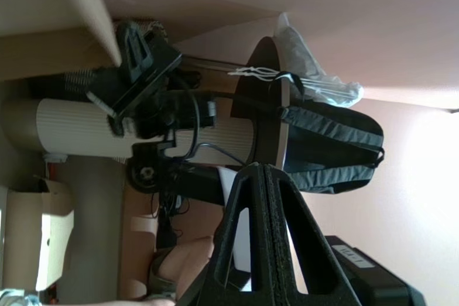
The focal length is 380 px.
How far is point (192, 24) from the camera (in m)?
1.051
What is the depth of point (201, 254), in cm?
118.8
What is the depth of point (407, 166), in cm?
187.1
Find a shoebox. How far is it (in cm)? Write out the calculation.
Location: (37, 210)
Opposite edges: (34, 290), (41, 179)
Size in the image = sqrt((41 - 34)^2 + (290 - 179)^2) = 111 px
True size ≈ 32.9 cm
Depth = focal length * true size / size in the image = 380 * 32.9 / 111 = 112.6 cm
